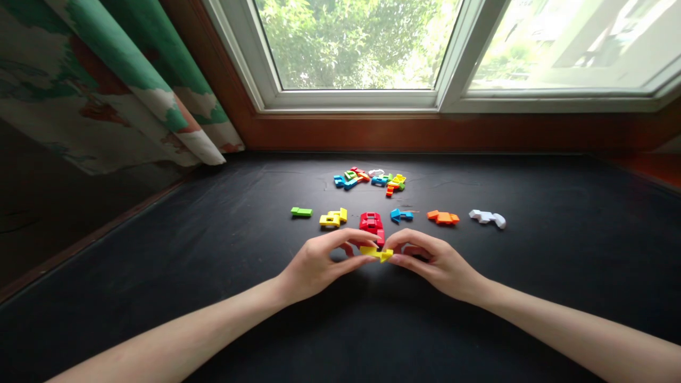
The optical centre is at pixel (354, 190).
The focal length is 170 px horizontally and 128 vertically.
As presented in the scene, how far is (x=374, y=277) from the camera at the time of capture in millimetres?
228

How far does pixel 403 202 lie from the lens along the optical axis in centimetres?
36.3

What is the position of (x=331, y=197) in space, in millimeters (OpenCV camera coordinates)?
(-51, 20, 372)

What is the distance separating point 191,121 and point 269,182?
23.4 cm

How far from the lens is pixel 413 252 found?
248 millimetres

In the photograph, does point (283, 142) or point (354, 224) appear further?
point (283, 142)

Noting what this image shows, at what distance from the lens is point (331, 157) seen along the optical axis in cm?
55.7

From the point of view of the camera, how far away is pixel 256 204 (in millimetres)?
354

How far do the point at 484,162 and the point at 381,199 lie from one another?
0.39 m

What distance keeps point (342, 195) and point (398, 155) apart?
30.2 cm

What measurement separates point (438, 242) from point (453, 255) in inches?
0.92

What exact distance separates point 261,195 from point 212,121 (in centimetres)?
31.0

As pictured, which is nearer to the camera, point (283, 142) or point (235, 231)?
point (235, 231)

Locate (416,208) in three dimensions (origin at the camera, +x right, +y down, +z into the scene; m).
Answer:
(0.130, 0.047, 0.345)

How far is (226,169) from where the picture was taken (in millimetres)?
482

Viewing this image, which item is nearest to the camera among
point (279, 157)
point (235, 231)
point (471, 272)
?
point (471, 272)

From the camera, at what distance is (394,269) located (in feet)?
0.77

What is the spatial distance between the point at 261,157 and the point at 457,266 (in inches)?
24.46

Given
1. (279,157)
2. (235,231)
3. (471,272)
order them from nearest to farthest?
(471,272) → (235,231) → (279,157)

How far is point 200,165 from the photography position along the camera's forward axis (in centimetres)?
47.7

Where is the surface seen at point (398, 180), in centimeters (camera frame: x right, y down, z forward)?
(10.8, -3.5, 40.5)

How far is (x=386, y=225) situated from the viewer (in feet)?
1.04

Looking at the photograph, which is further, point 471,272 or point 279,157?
point 279,157
